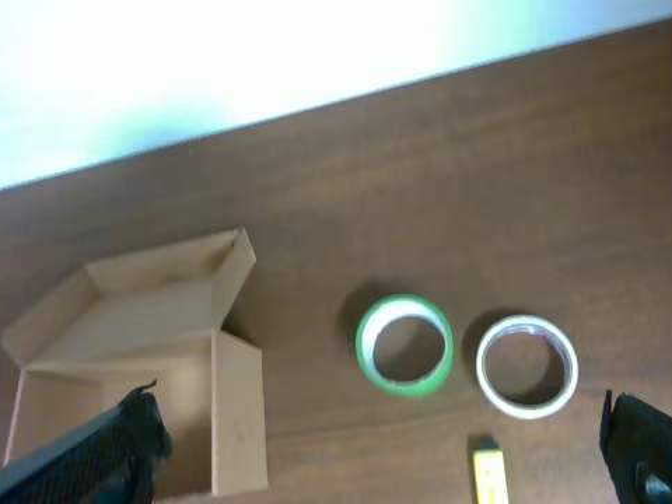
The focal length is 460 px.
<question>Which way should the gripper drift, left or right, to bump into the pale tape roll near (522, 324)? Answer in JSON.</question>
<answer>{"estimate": "right"}</answer>
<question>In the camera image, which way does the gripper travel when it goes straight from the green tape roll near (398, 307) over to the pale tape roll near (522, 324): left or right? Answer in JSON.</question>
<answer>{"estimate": "right"}</answer>
